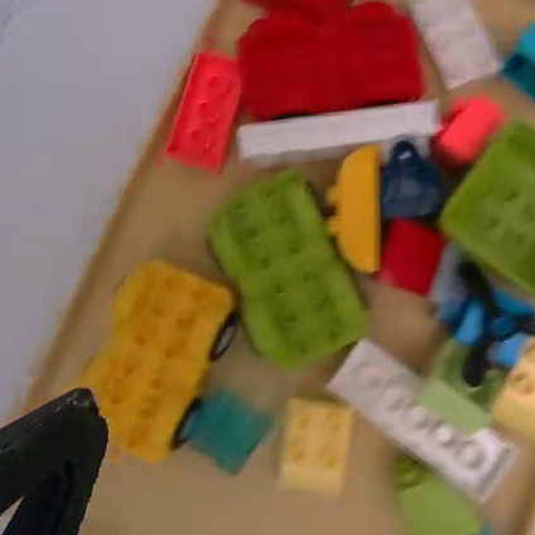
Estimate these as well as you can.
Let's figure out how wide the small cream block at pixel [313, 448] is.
Approx. 0.034m
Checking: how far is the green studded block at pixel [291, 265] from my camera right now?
Approx. 0.257m
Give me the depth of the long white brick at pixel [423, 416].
Approx. 0.251m
